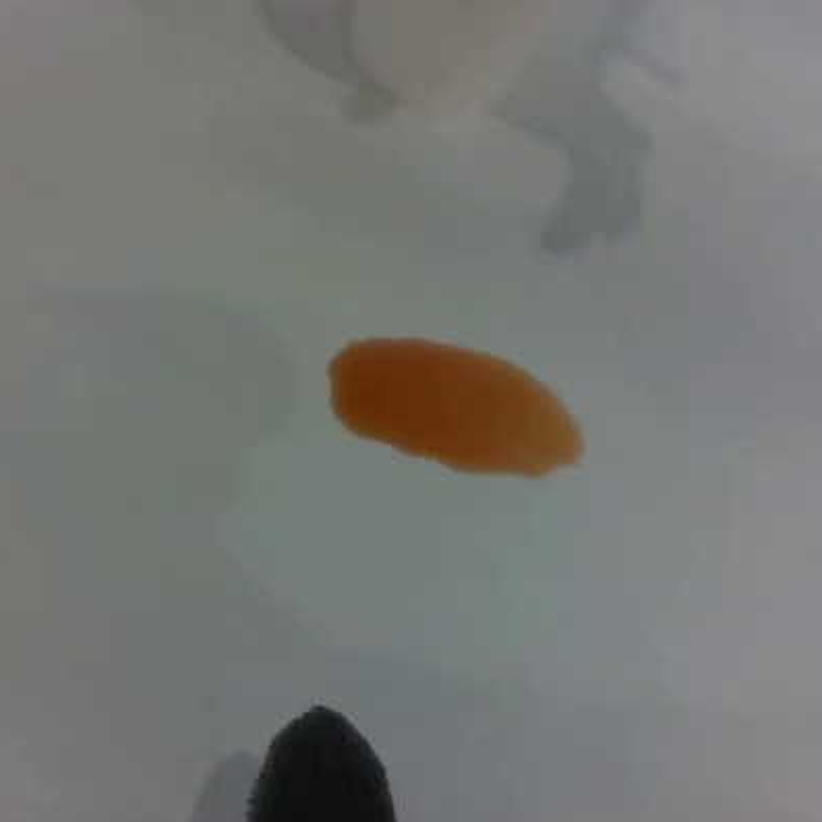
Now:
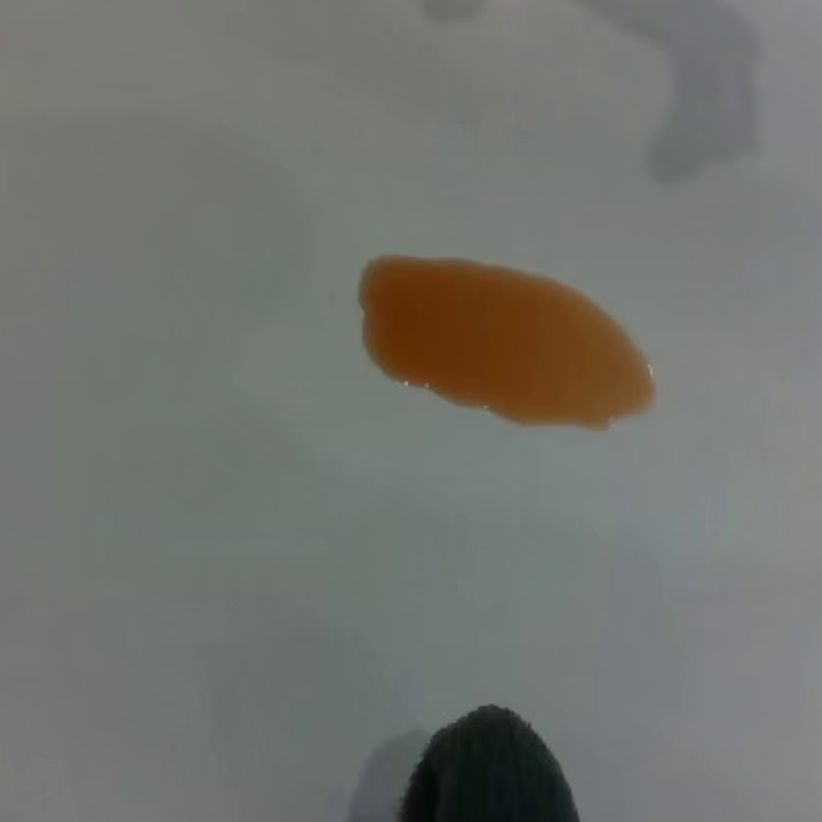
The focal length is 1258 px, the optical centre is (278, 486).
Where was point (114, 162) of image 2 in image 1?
[120, 265]
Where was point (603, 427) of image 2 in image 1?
[541, 476]
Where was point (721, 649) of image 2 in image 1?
[647, 658]
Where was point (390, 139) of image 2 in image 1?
[354, 243]
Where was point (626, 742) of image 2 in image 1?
[563, 734]
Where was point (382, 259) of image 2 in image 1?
[347, 340]
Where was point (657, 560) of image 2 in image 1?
[589, 584]
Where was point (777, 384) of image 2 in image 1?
[695, 440]
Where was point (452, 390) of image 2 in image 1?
[409, 445]
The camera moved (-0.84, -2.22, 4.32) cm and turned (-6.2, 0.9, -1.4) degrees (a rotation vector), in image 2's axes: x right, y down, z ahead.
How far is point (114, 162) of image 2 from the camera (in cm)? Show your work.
Same point in image 1: (120, 265)
Lens distortion: small
Corrected for the turn = (120, 265) rotated by (6.2, -0.9, 1.4) degrees = (103, 117)
Shift in y = 117 - 162 = -45 px
Pixels from centre = 117 - 486 = -369 px
Depth = (focal length · move down - pixels from centre · move ahead) / shift = (1258 · (-2.22) - (-369) · 4.32) / (-45) = (-2792.76 - (-1594.08)) / (-45) = -1198.68 / (-45) = 26.6 cm
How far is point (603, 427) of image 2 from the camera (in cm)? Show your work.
Same point in image 1: (541, 476)
Lens distortion: small
Corrected for the turn = (541, 476) rotated by (6.2, -0.9, 1.4) degrees = (524, 346)
Shift in y = 346 - 427 = -81 px
Pixels from centre = 346 - 486 = -140 px
Depth = (focal length · move down - pixels from centre · move ahead) / shift = (1258 · (-2.22) - (-140) · 4.32) / (-81) = (-2792.76 - (-604.8)) / (-81) = -2187.96 / (-81) = 27.0 cm
